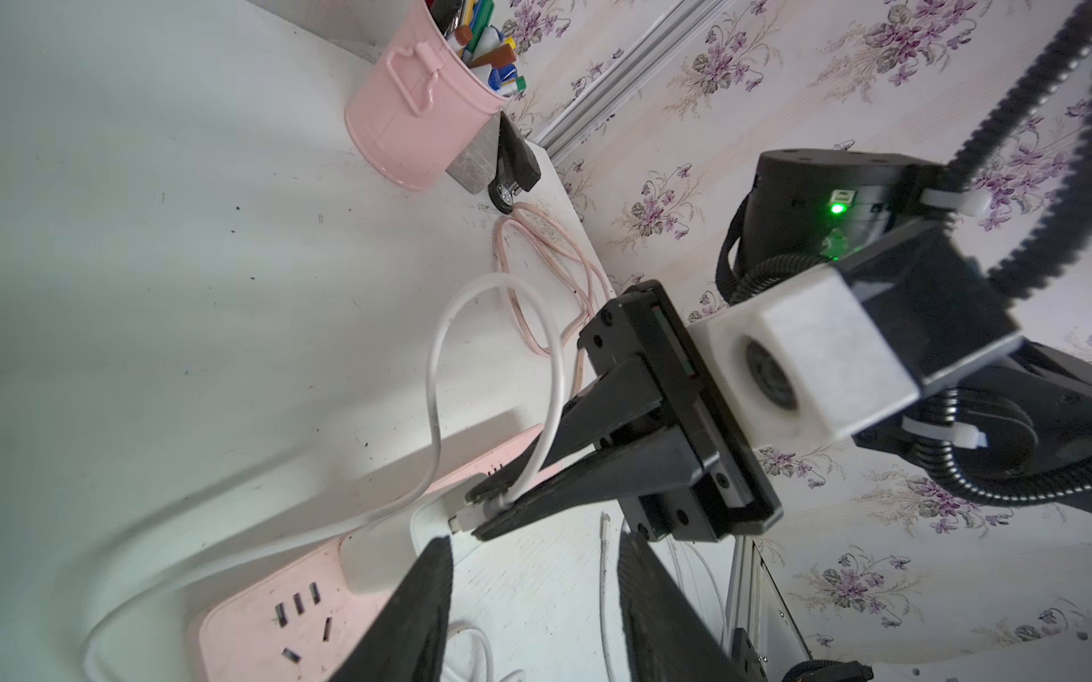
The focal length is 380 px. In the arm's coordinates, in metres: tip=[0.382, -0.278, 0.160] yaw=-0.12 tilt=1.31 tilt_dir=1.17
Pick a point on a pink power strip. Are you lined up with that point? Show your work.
Pink power strip: pixel (278, 633)
Spot straight below the gripper: (327, 610)
Gap right in the image ~ -0.016 m
Gap up in the image ~ -0.009 m
Image right, in the arm's axes = (cos(yaw), sin(yaw)) = (cos(-0.12), sin(-0.12)) = (0.993, -0.120)
Image up, in the arm's axes = (-sin(yaw), cos(yaw)) = (0.120, 0.993)
Move = gap right * image right + gap up * image up = -0.016 * (0.993, -0.120) + (-0.009) * (0.120, 0.993) = (-0.017, -0.007) m
Goal = tip + move = (0.382, -0.278) + (-0.017, -0.007) = (0.365, -0.285) m
Distance to move = sqrt((-0.017)**2 + (-0.007)**2) = 0.018 m
Lined up (within 0.02 m)? 0.018 < 0.02, so yes
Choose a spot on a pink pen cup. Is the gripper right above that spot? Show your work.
Pink pen cup: pixel (422, 105)
Spot straight below the gripper: (327, 610)
Gap right in the image ~ -0.057 m, after correcting for the viewing angle (in raw pixels, the point is right of the landing spot)
Gap up in the image ~ 0.292 m
Image right, in the arm's axes = (cos(yaw), sin(yaw)) = (cos(-0.12), sin(-0.12)) = (0.993, -0.120)
Image up, in the arm's axes = (-sin(yaw), cos(yaw)) = (0.120, 0.993)
Move = gap right * image right + gap up * image up = -0.057 * (0.993, -0.120) + 0.292 * (0.120, 0.993) = (-0.022, 0.297) m
Goal = tip + move = (0.382, -0.278) + (-0.022, 0.297) = (0.360, 0.019) m
Distance to move = sqrt((-0.022)**2 + 0.297**2) = 0.298 m
Lined up (within 0.02 m)? 0.298 >= 0.02, so no
